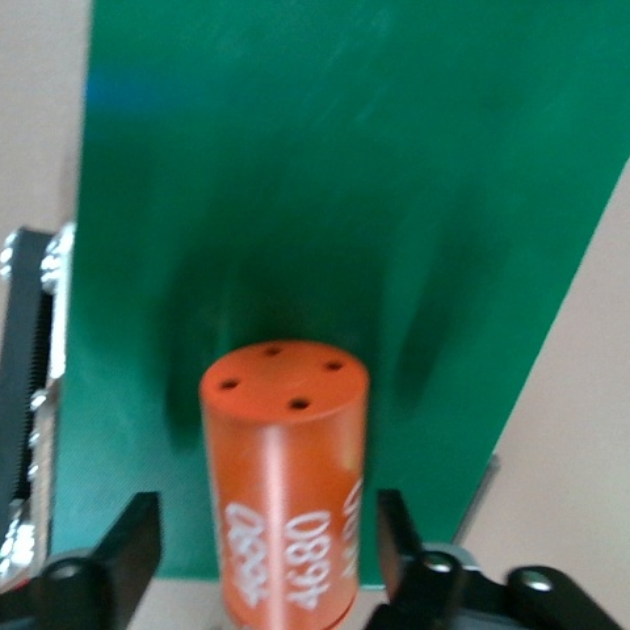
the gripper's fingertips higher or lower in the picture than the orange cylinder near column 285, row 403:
lower
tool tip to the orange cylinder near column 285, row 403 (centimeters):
6
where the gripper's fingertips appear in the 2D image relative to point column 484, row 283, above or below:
below
